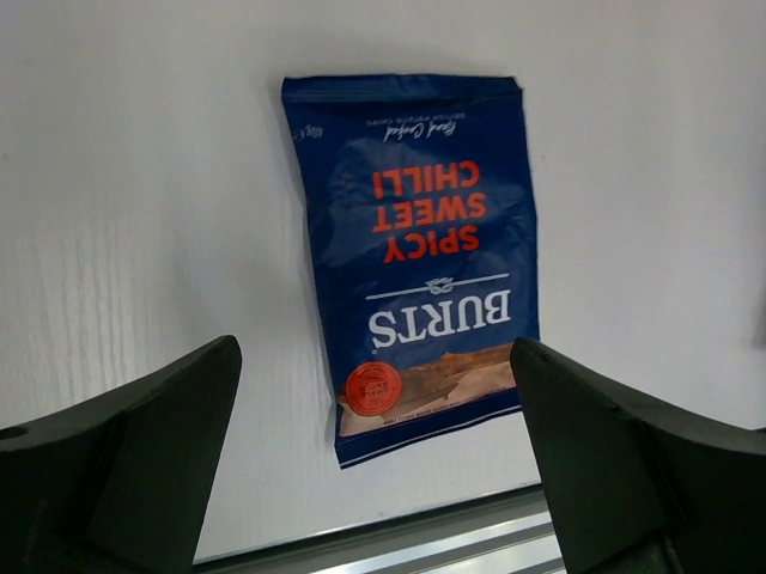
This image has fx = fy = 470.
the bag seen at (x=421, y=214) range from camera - 9 in
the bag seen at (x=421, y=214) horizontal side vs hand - right
